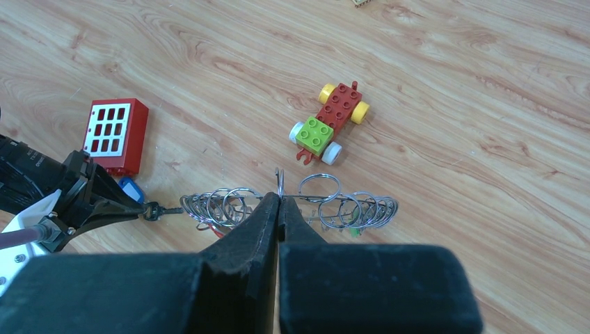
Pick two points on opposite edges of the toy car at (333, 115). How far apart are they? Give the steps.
Physical size ~ 11.3 cm
Endpoints: (305, 157), (356, 82)
Size in the image = sqrt((356 - 305)**2 + (157 - 82)**2) = 91 px
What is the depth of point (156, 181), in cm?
39.2
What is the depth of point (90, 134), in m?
0.38
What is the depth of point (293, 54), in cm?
42.2
